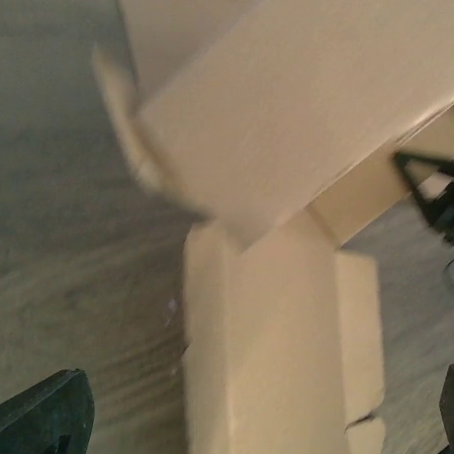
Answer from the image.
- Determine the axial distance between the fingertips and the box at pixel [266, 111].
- The box at pixel [266, 111]: 50 millimeters.
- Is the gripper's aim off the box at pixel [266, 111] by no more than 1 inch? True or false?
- False
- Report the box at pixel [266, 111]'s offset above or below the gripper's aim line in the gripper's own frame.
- Go 58 millimeters up.
